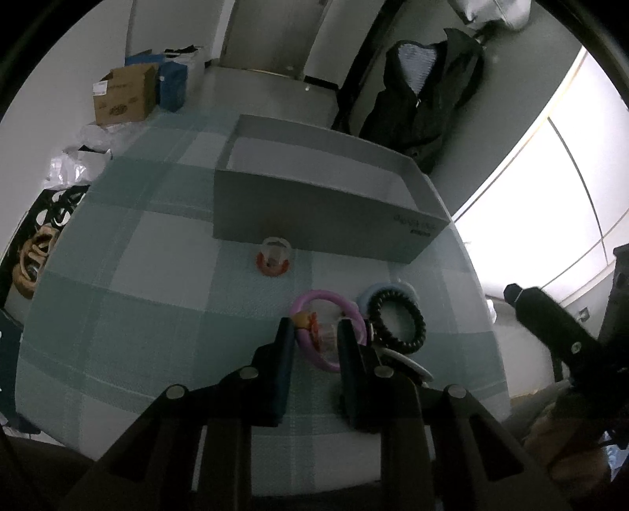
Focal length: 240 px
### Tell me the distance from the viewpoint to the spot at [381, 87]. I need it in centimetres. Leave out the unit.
80.1

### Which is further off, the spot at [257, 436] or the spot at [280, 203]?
spot at [280, 203]

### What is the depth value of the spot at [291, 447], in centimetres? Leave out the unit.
10.8

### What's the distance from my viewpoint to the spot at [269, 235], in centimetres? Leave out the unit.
17.1

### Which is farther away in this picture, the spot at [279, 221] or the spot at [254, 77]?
spot at [254, 77]

